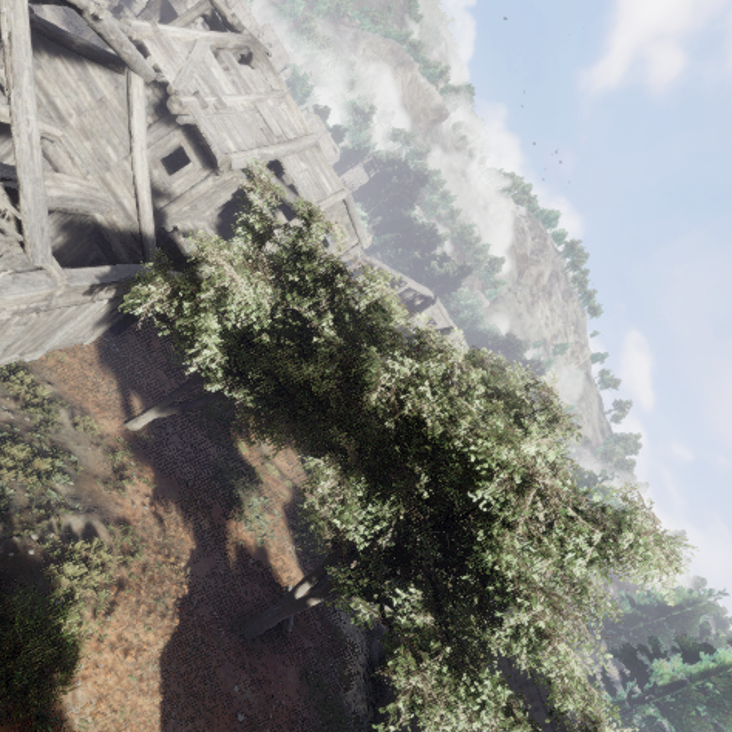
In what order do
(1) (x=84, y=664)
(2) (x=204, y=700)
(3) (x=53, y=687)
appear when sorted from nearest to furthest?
1. (3) (x=53, y=687)
2. (1) (x=84, y=664)
3. (2) (x=204, y=700)

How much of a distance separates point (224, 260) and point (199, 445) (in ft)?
25.6

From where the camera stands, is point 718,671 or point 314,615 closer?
point 314,615

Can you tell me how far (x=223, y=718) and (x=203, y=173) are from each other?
49.5 feet

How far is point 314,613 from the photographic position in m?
13.9

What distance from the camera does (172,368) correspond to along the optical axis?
17790 millimetres

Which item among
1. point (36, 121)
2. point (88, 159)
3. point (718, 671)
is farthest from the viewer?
point (718, 671)

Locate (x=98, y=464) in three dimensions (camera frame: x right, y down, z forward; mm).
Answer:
(-6198, 2248, 10761)

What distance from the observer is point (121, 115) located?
12363mm

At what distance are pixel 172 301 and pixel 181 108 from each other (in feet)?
27.3

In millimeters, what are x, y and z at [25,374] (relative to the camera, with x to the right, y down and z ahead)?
(-8277, 202, 11157)

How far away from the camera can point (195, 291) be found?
9.48m

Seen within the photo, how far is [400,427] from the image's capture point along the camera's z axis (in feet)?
32.7

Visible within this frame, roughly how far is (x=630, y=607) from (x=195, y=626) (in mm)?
40845

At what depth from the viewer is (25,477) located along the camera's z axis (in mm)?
8729

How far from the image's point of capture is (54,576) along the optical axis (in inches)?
306

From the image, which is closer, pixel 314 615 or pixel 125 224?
pixel 125 224

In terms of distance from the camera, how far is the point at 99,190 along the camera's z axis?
12453 mm

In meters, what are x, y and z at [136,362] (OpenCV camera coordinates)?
(-7.78, -0.13, 15.89)

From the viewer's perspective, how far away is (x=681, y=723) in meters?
23.1

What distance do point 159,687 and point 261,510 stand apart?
7.12 meters

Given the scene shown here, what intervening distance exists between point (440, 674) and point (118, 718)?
16.5 feet

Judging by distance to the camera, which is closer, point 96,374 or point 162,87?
point 96,374
